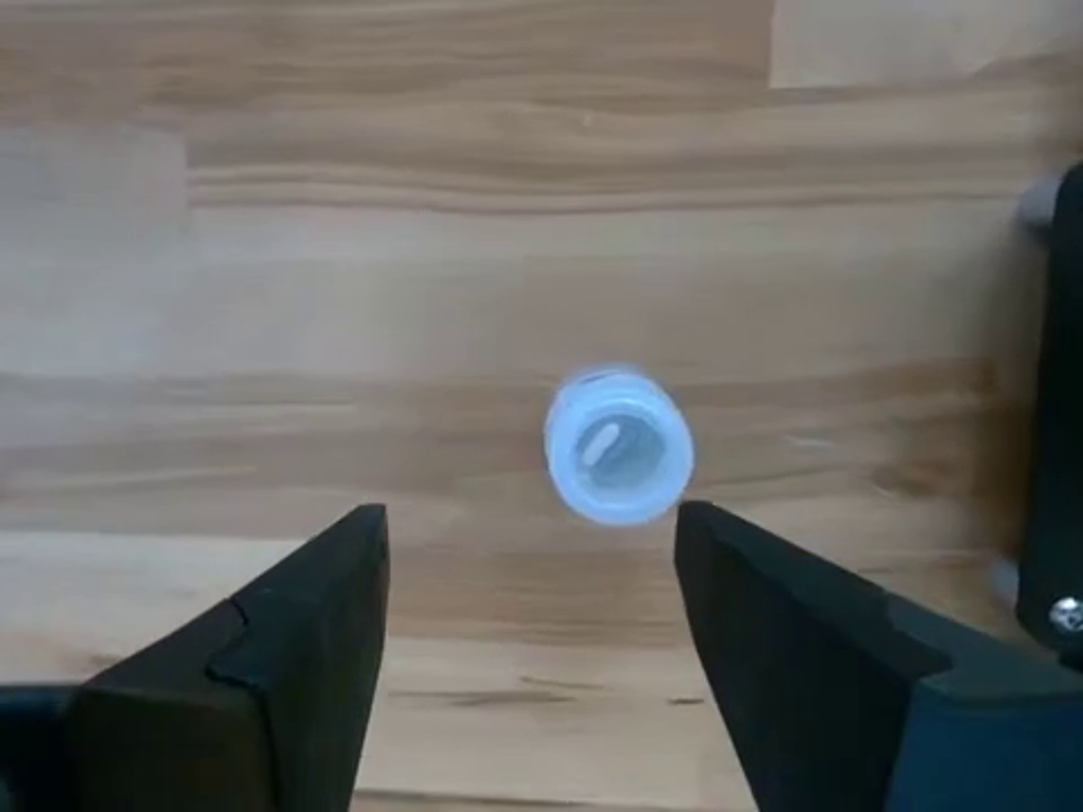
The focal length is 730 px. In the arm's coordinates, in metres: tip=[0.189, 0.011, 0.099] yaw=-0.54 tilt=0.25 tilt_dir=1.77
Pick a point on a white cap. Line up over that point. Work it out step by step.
White cap: at (619, 431)
Where the gripper would land: (563, 446)
Gap right in the picture ≈ 0.013 m
Gap up in the picture ≈ 0.004 m
Picture right, in the arm's axes = (cos(yaw), sin(yaw)) = (cos(-0.54), sin(-0.54)) = (0.858, -0.514)
Picture up, in the arm's axes = (-sin(yaw), cos(yaw)) = (0.514, 0.858)
Move = gap right · picture right + gap up · picture up = 0.013 · (0.858, -0.514) + 0.004 · (0.514, 0.858) = (0.013, -0.003) m
Target = tip + move = (0.189, 0.011) + (0.013, -0.003) = (0.202, 0.008) m
Length of the move = √(0.013² + (-0.003)²) = 0.013 m
Lined up already (within 0.02 m)? 0.013 < 0.02, so yes
